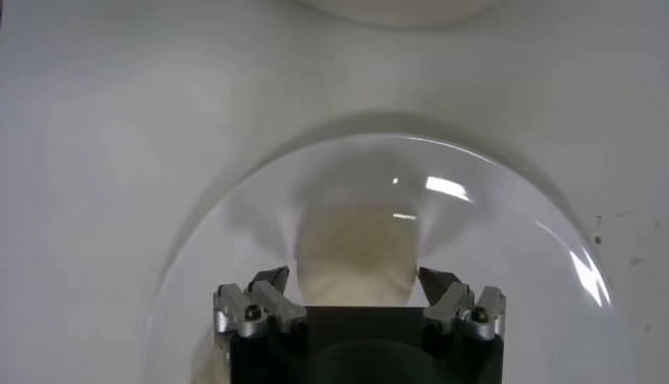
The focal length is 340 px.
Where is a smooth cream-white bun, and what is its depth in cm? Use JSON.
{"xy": [355, 256], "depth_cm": 24.0}
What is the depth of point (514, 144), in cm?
25.4
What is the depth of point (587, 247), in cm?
23.2
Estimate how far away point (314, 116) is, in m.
0.252
